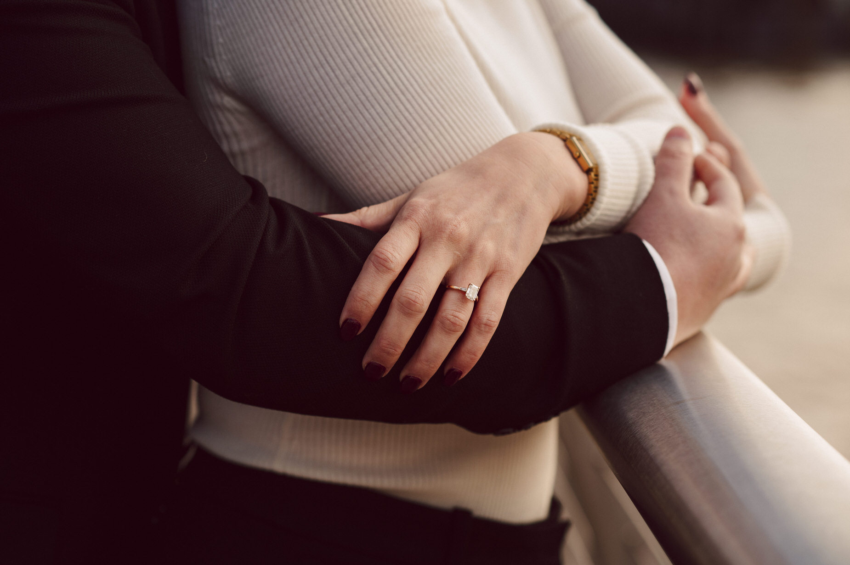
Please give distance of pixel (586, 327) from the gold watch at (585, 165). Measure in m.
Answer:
The actual distance between pixel (586, 327) and the gold watch at (585, 165) is close to 0.117m.
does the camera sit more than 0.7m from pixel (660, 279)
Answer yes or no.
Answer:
No
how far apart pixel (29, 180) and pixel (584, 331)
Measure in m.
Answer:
The distance separating pixel (29, 180) and pixel (584, 331) is roughly 0.307m.
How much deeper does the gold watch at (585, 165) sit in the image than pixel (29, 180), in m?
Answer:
The range offset of the gold watch at (585, 165) beyond pixel (29, 180) is 0.120m.
